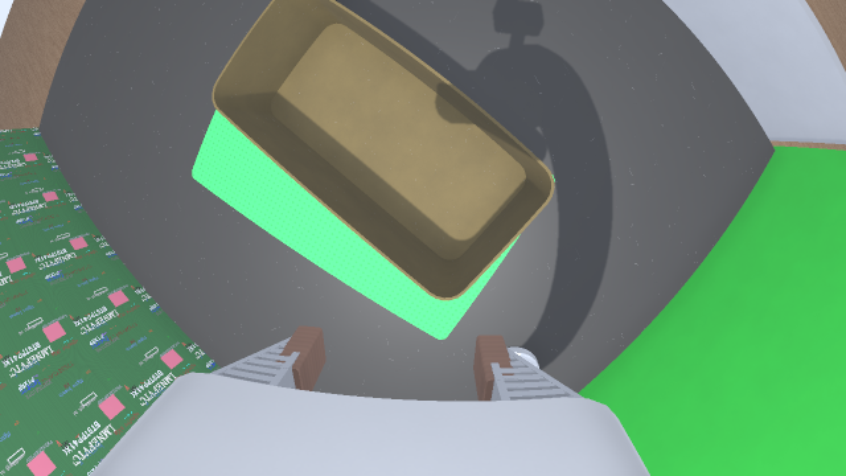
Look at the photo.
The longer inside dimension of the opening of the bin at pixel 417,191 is 37.3 centimetres.
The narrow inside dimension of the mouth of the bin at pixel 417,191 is 17.3 centimetres.
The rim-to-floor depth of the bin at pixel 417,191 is 14.2 centimetres.
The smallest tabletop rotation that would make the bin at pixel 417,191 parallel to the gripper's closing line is 39 deg.
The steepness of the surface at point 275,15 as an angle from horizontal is 90 deg.
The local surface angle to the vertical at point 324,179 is 0 deg.
